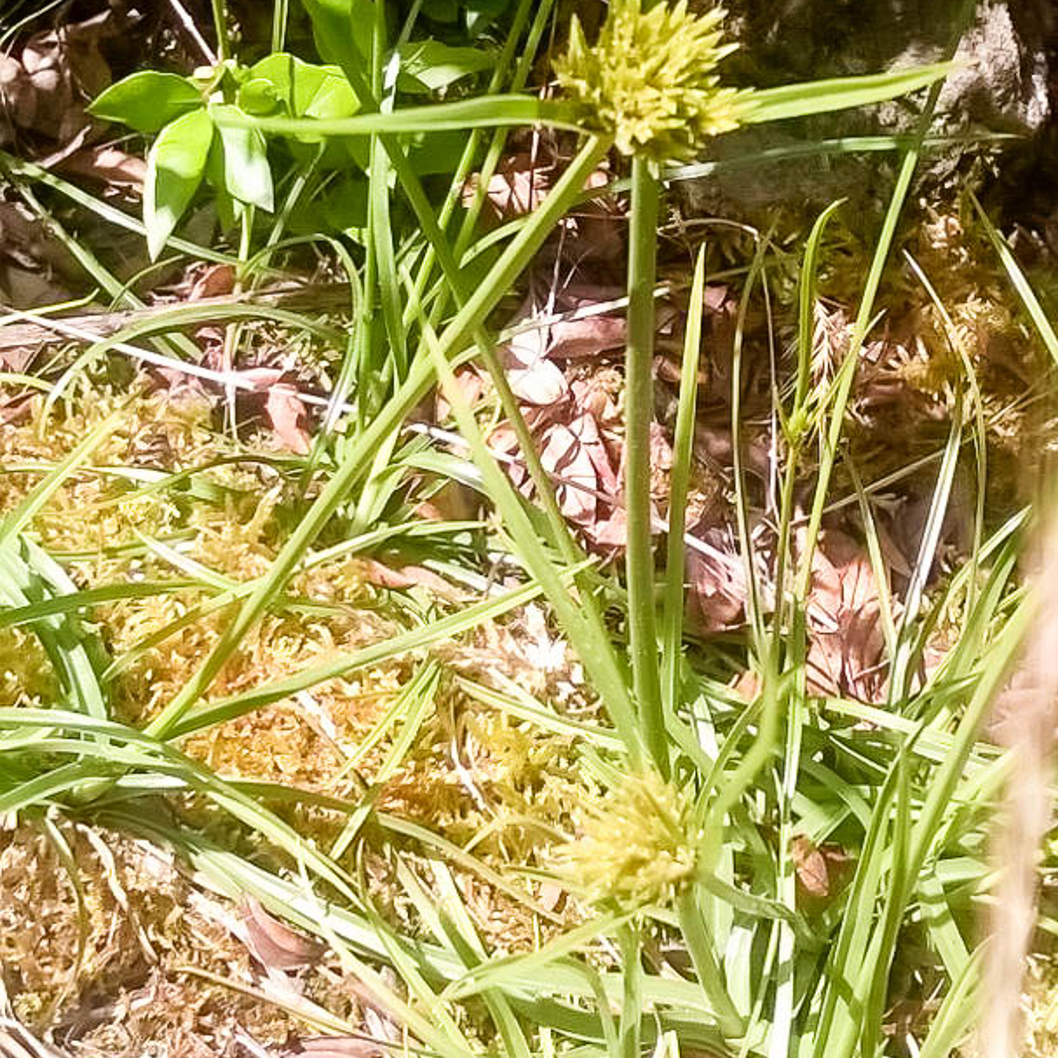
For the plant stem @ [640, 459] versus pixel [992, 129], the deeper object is pixel [992, 129].
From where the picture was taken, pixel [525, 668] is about 38 centimetres away.
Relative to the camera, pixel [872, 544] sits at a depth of 39 centimetres.
